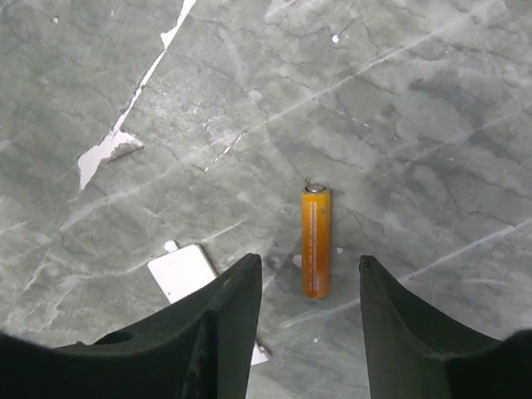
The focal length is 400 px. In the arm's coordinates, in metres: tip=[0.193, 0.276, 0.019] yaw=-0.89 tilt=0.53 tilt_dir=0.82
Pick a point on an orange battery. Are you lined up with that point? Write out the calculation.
Orange battery: pixel (315, 197)
Going straight down, the gripper lands at: (309, 257)
Offset right in the image ≈ 0.002 m
Offset up in the image ≈ 0.024 m
Image right, in the arm's axes = (cos(yaw), sin(yaw)) = (cos(-0.89), sin(-0.89)) = (0.629, -0.777)
Image up, in the arm's axes = (-sin(yaw), cos(yaw)) = (0.777, 0.629)
Move = offset right * image right + offset up * image up = 0.002 * (0.629, -0.777) + 0.024 * (0.777, 0.629) = (0.020, 0.014) m
New position = tip + move = (0.193, 0.276) + (0.020, 0.014) = (0.213, 0.290) m
Length of the move = sqrt(0.020^2 + 0.014^2) = 0.024 m
Lined up (within 0.02 m)? 0.024 >= 0.02, so no
